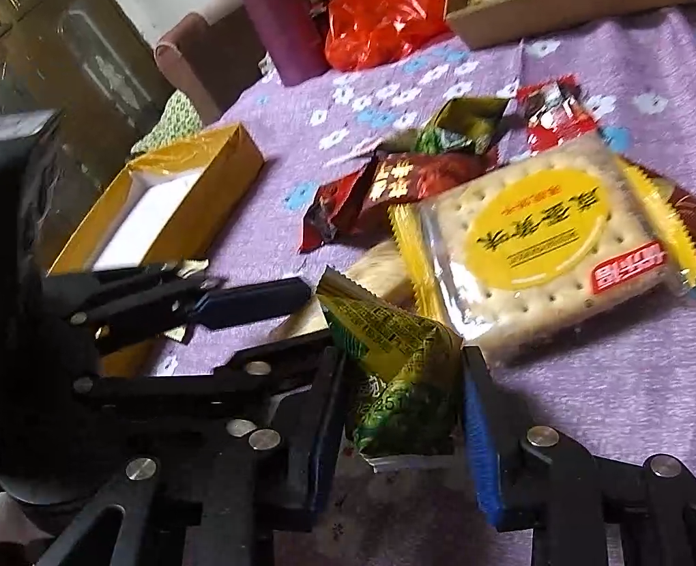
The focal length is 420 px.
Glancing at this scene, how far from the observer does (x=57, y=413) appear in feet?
0.326

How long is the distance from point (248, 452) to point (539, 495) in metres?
0.055

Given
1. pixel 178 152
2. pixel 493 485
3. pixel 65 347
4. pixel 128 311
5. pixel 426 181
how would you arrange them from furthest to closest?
pixel 178 152 → pixel 426 181 → pixel 128 311 → pixel 65 347 → pixel 493 485

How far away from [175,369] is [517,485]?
22.3 cm

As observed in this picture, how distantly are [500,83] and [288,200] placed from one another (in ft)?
0.541

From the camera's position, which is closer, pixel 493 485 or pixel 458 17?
pixel 493 485

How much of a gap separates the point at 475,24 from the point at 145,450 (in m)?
0.318

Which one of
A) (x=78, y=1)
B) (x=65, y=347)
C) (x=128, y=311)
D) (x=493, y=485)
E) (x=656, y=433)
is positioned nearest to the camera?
(x=493, y=485)

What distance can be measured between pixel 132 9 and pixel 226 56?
2.223 m

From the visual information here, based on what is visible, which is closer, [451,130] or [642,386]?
[642,386]

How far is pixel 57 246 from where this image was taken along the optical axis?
252.5 cm

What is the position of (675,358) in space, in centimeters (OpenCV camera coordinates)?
(10.3, 2.7, 10.3)

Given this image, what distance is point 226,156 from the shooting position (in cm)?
31.7

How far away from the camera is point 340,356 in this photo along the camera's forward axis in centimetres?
11.3

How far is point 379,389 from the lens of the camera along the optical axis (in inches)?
4.12

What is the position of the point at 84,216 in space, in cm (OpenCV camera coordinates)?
(-198.1, -44.7, 266.3)

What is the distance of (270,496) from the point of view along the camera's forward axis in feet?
0.229

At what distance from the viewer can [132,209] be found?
1.513 ft

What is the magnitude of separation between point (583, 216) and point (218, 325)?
151 mm

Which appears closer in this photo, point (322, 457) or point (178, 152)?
point (322, 457)

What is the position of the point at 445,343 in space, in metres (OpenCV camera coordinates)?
(0.026, 0.017, 0.110)

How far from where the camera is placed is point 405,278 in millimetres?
166

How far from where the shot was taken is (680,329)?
0.106 meters
